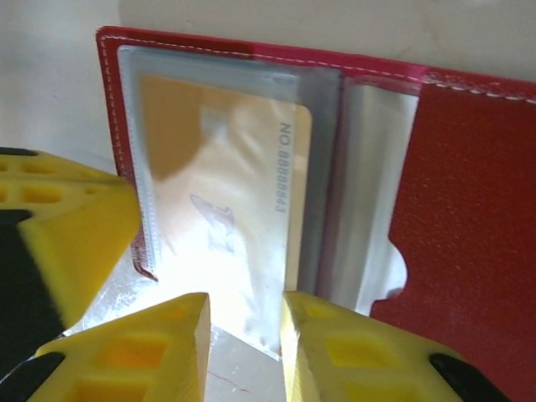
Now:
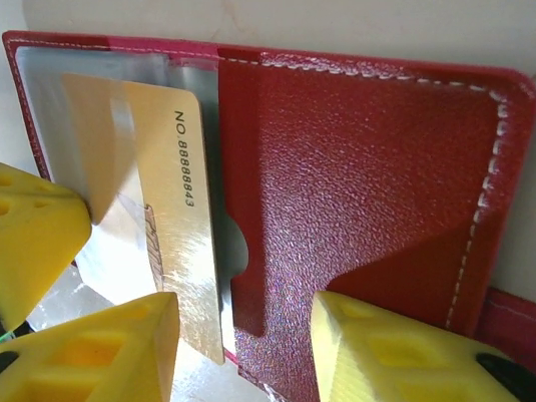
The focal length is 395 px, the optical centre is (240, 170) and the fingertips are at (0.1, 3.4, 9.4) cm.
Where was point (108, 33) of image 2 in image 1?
[254, 40]
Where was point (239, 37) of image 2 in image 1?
[439, 58]
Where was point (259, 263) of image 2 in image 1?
[420, 285]
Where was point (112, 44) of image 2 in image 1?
[257, 52]
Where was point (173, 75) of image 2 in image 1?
[349, 94]
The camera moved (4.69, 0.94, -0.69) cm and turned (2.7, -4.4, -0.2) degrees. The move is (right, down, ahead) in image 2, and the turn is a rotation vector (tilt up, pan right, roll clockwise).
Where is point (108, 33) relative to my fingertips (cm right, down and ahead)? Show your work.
In image 1: (254, 40)
Lens distortion: small
With the camera's turn undone = (254, 40) rotated by (-2.7, 4.4, 0.2) degrees = (285, 60)
Disparity in x = 285 - 108 = 177 px
Pixels from centre = 285 - 240 = 45 px
Depth = (focal length * move right - pixels from centre * move ahead) / disparity = (395 * 4.69 - 45 * (-0.69)) / 177 = (1852.55 - (-31.05)) / 177 = 1883.6 / 177 = 10.6 cm
Right of the camera = (x - centre x) * depth / focal length = (108 - 240) * 10.6 / 395 = -3.5 cm
Down from the camera = (y - centre y) * depth / focal length = (33 - 170) * 10.6 / 395 = -3.7 cm
From the fingertips = (right, down, depth) - fingertips = (-3.5, -3.7, 10.6) - (0.1, 3.4, 9.4) = (-3.6, -7.1, 1.2) cm
Between the fingers? no
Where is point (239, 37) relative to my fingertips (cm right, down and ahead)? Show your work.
In image 1: (439, 58)
Lens distortion: small
With the camera's turn undone = (439, 58) rotated by (-2.7, 4.4, 0.2) degrees = (476, 74)
Disparity in x = 476 - 239 = 237 px
Pixels from centre = 476 - 240 = 236 px
Depth = (focal length * move right - pixels from centre * move ahead) / disparity = (395 * 4.69 - 236 * (-0.69)) / 237 = (1852.55 - (-162.84)) / 237 = 2015.39 / 237 = 8.5 cm
Right of the camera = (x - centre x) * depth / focal length = (239 - 240) * 8.5 / 395 = 0.0 cm
Down from the camera = (y - centre y) * depth / focal length = (37 - 170) * 8.5 / 395 = -2.9 cm
From the fingertips = (right, down, depth) - fingertips = (0.0, -2.9, 8.5) - (0.1, 3.4, 9.4) = (-0.1, -6.3, -0.9) cm
Between the fingers? no
